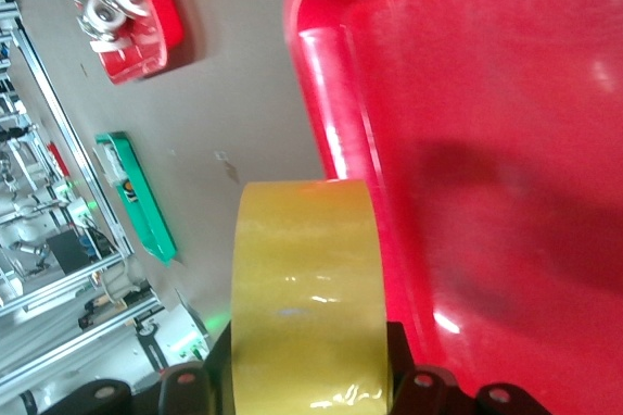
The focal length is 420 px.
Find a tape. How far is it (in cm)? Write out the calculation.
Location: (307, 286)
Endpoints: (232, 315), (384, 315)
Size in the image = 384 - 232 = 152 px
Actual size ≈ 4.8 cm
Depth = focal length × actual size / size in the image = 420 × 4.8 / 152 = 13.3 cm
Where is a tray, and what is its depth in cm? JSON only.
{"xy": [518, 147], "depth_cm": 20.1}
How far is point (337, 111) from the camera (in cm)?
26.7
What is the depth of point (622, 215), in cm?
17.7
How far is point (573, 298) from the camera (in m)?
0.212
